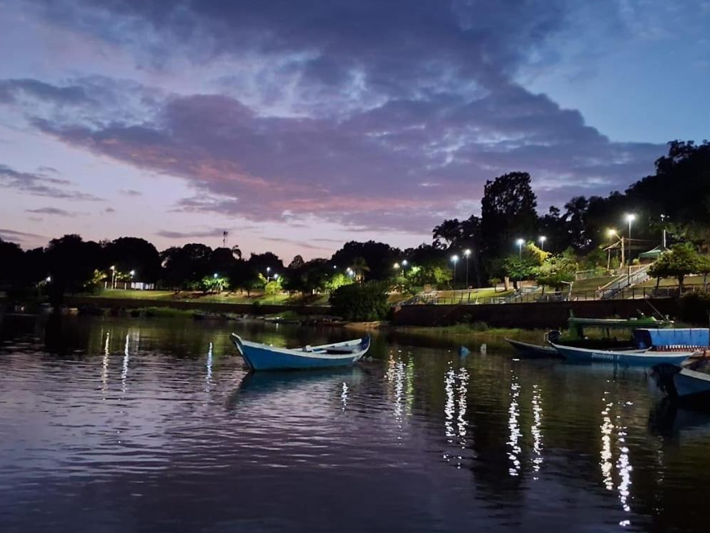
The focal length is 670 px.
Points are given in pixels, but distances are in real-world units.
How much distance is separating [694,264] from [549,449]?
50810mm

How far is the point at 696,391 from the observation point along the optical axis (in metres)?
31.7

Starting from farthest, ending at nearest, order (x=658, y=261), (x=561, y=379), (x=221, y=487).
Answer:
(x=658, y=261)
(x=561, y=379)
(x=221, y=487)

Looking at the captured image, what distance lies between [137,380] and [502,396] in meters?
18.5

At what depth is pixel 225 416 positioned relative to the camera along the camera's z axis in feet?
82.8

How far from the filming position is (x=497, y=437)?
23.2 m

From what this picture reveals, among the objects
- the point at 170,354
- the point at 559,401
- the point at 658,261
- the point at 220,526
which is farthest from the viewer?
the point at 658,261

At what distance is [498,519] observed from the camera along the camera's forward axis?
14223 mm

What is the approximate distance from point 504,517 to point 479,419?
12497mm

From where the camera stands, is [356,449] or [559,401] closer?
[356,449]

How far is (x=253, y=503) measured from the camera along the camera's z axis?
14597mm

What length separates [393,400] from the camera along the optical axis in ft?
102

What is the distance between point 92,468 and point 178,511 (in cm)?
432

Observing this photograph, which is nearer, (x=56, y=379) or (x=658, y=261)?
(x=56, y=379)

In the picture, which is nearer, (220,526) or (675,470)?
(220,526)

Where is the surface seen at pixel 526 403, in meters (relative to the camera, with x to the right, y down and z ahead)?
(7.96, 6.40, 31.46)

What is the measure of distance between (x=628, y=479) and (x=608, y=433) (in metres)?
6.91

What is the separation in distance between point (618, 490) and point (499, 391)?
18477 mm

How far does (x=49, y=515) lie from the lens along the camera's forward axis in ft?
43.4

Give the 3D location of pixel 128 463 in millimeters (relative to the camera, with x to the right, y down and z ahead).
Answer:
(-5941, 5177, 17587)

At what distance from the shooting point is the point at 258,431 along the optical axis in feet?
74.5

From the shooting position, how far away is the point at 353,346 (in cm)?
4704

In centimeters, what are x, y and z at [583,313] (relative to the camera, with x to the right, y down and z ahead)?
(2507, 519, 7438)
